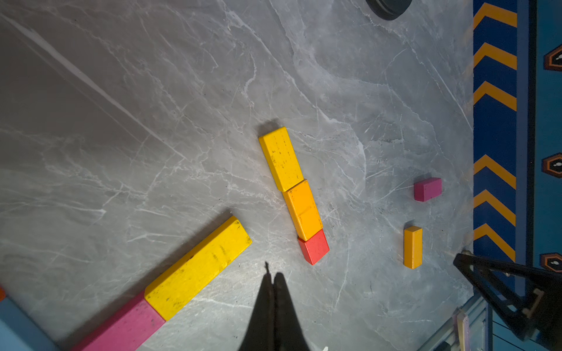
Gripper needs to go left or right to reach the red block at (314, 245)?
It's right for the red block at (314, 245).
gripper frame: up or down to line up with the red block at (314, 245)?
Go down.
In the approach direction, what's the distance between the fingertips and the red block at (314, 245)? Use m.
Approximately 0.108 meters.
